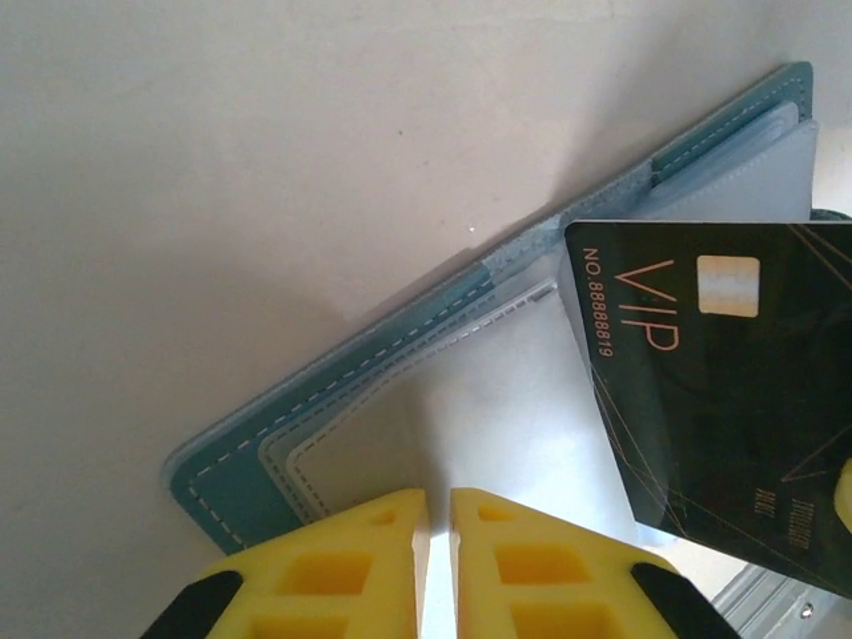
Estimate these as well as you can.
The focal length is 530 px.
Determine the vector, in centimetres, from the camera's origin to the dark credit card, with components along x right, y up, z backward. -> (4.6, -0.1, -8.3)
